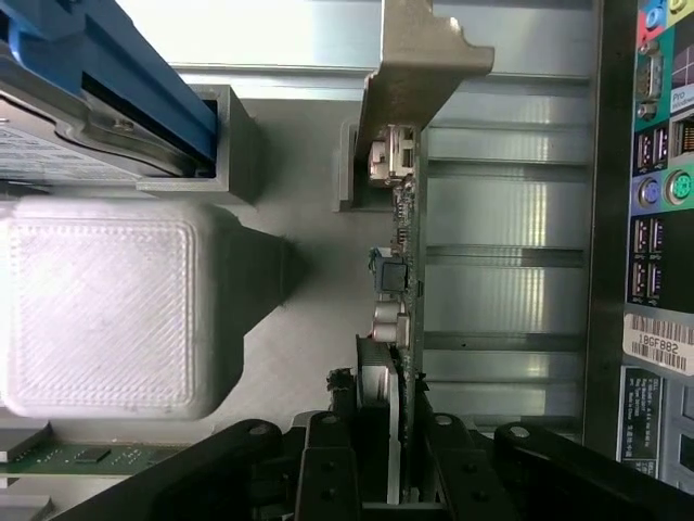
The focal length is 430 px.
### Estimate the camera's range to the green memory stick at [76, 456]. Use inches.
7.0 inches

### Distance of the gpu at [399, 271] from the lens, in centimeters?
12.6 centimeters

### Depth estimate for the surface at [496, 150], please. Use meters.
0.195 meters

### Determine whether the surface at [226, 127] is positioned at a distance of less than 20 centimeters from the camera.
yes

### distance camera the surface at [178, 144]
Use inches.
5.0 inches

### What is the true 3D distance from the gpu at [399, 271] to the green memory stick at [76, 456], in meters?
0.160 meters

